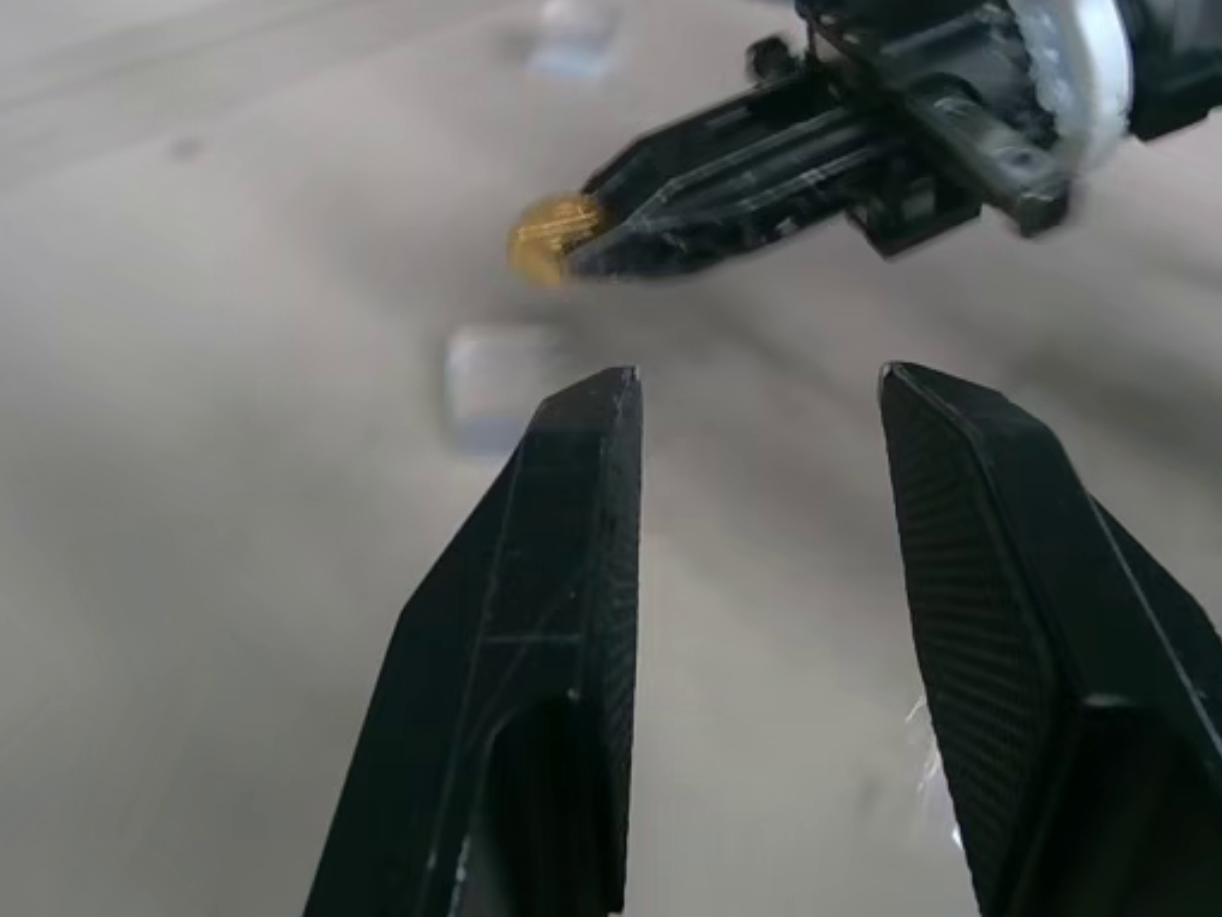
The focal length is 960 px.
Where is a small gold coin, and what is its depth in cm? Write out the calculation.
Location: (541, 236)
Edges: (524, 275), (578, 193)
Size in pixels = √((578 - 524)² + (275 - 193)²) = 98 px
Physical size ≈ 2.2 cm
Distance from the camera = focal length × physical size / size in pixels = 960 × 2.2 / 98 = 21.6 cm
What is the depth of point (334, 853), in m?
0.055
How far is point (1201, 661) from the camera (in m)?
0.062
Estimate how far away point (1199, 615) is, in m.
0.064
